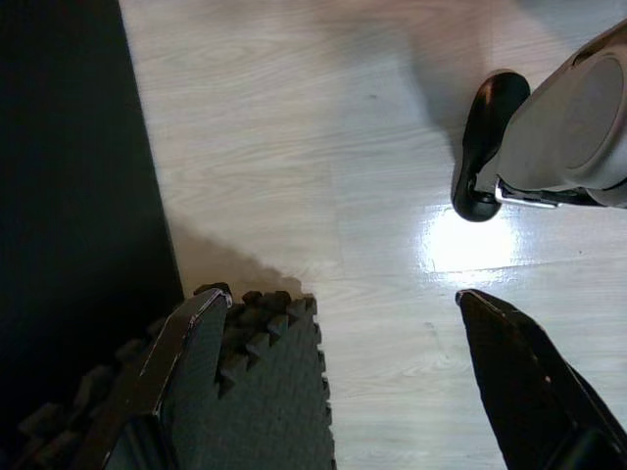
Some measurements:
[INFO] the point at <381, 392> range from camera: 66.5 cm
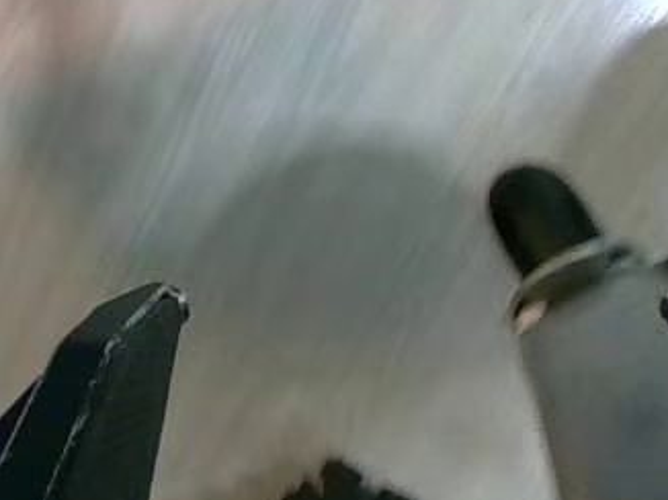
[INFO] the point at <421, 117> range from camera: 64.9 cm
